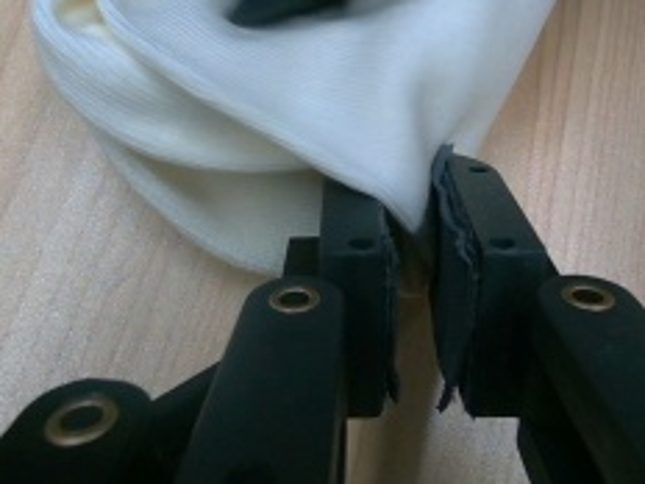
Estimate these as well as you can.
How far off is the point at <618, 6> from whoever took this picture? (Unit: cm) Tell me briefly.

About 13.2 centimeters.

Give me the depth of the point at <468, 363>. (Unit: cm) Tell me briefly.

The camera is 7.6 centimeters from the point at <468, 363>.

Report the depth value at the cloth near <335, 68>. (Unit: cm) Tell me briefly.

Looks like 8.3 centimeters.

